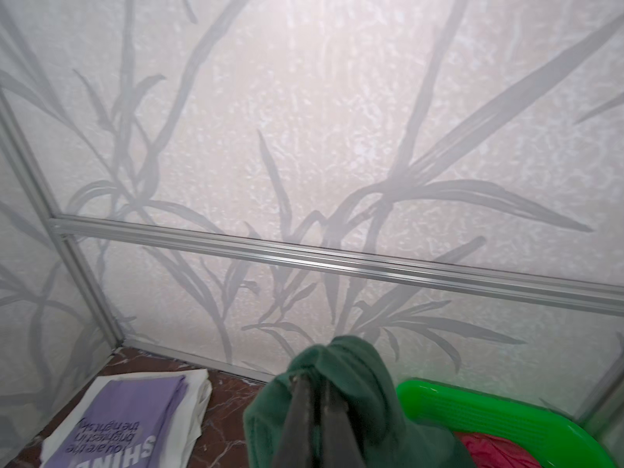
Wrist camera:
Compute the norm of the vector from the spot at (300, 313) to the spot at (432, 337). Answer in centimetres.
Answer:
Approximately 28.5 centimetres.
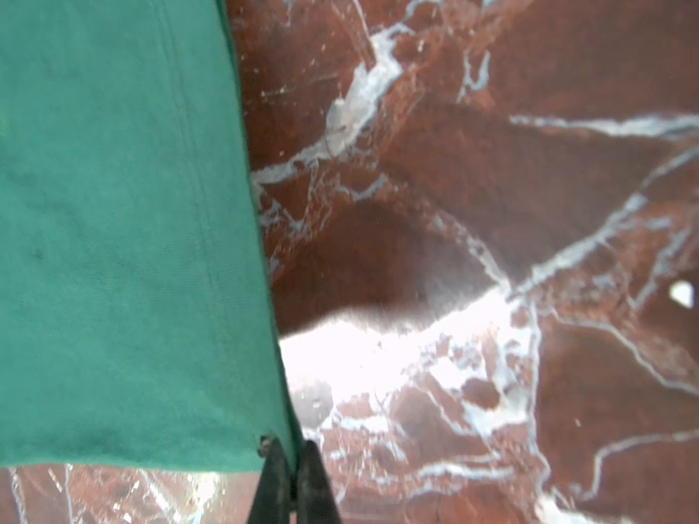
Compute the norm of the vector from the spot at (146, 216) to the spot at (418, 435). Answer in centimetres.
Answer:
Approximately 13.7 centimetres.
